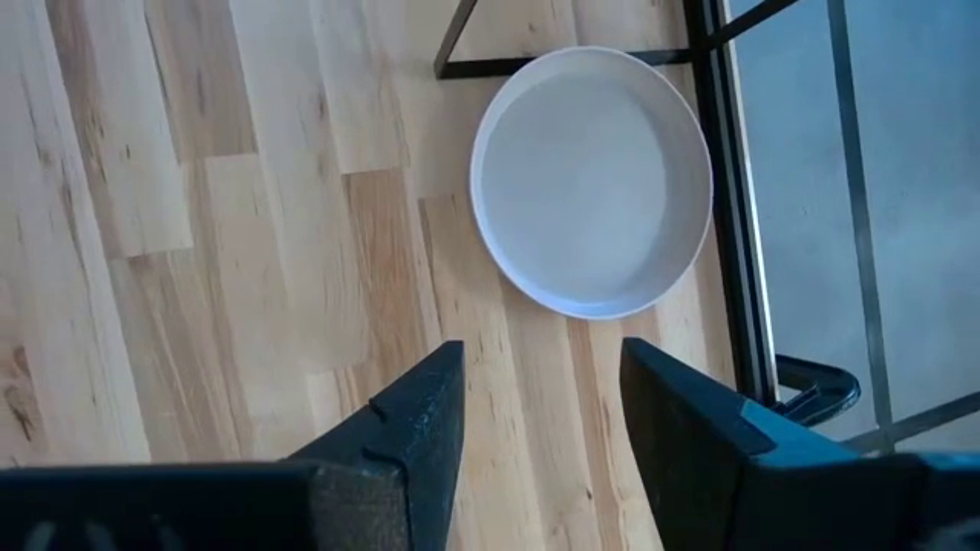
how much further does the gripper need to advance to be level with the white plate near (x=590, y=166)
Use mm. Answer in JSON.
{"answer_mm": 271}
What is the vertical displacement of the white plate from the gripper axis in the gripper's frame (mm)? Answer in JSON. Positive means up.
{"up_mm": 4}
What lateral offset separates the white plate from the gripper's fingertips (mm)? Answer in JSON. Count left as positive.
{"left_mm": -54}
